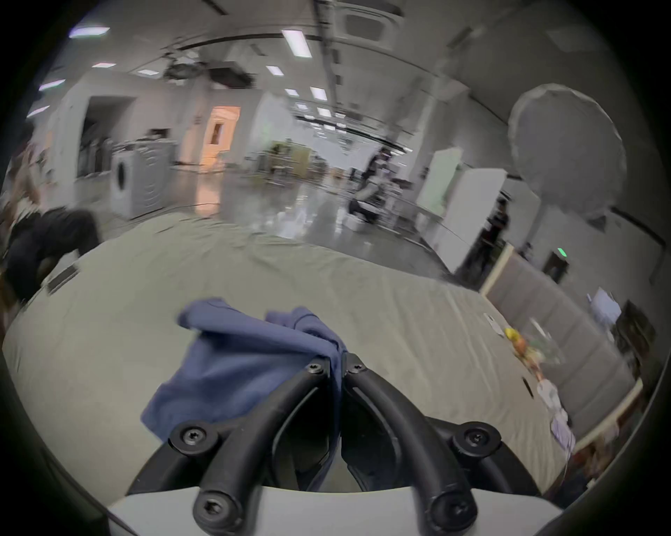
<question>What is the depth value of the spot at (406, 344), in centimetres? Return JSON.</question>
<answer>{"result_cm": 53.5}</answer>
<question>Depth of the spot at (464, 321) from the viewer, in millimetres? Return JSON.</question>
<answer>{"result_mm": 752}</answer>
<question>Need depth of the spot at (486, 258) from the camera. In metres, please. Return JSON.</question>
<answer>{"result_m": 3.466}</answer>
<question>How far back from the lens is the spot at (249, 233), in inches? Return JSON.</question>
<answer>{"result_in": 34.3}</answer>
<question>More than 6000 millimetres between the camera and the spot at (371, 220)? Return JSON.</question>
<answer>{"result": false}</answer>
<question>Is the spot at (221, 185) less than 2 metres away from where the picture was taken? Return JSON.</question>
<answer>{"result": false}</answer>
